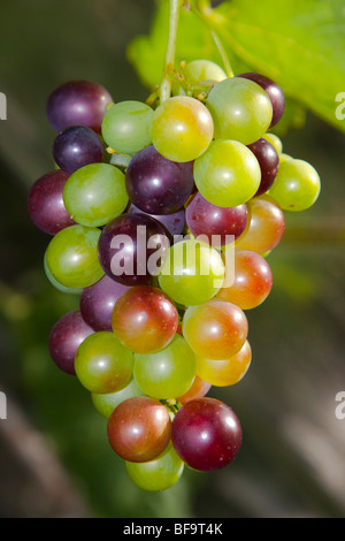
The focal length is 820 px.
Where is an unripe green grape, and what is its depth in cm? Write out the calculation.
Location: (228, 174)
Edge pixels: (214, 142), (240, 204)
Size in pixels = sqrt((240 - 214)^2 + (204 - 142)^2) = 67 px
Physical size ≈ 1.6 cm
Distance = focal length * physical size / size in pixels = 820 * 1.6 / 67 = 19.6 cm
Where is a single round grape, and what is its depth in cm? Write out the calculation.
Location: (132, 249)
Edge pixels: (116, 281), (147, 215)
Size in pixels = sqrt((147 - 116)^2 + (281 - 215)^2) = 73 px
Physical size ≈ 1.7 cm
Distance = focal length * physical size / size in pixels = 820 * 1.7 / 73 = 19.1 cm
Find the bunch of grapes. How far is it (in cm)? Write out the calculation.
Location: (167, 254)
Edge pixels: (150, 489), (188, 65)
Size in pixels = sqrt((188 - 150)^2 + (489 - 65)^2) = 426 px
Physical size ≈ 10.6 cm
Distance = focal length * physical size / size in pixels = 820 * 10.6 / 426 = 20.4 cm
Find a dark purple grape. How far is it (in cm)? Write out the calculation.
Location: (206, 434)
Edge pixels: (194, 399), (219, 469)
Size in pixels = sqrt((219 - 194)^2 + (469 - 399)^2) = 74 px
Physical size ≈ 1.8 cm
Distance = focal length * physical size / size in pixels = 820 * 1.8 / 74 = 19.9 cm
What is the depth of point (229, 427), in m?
0.20
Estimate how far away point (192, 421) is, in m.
0.20
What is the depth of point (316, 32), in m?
0.25
